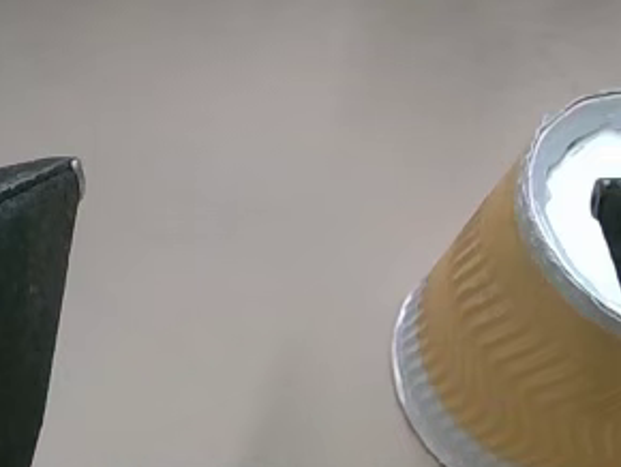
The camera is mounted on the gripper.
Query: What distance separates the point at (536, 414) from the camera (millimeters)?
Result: 172 millimeters.
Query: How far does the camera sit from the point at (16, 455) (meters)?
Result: 0.078 meters.
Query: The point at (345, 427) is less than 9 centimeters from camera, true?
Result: No.
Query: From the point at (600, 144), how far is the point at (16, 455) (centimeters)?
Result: 12.1 centimeters.
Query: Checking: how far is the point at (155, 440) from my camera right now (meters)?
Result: 0.202 meters.
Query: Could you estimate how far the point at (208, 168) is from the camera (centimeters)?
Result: 24.1 centimeters.
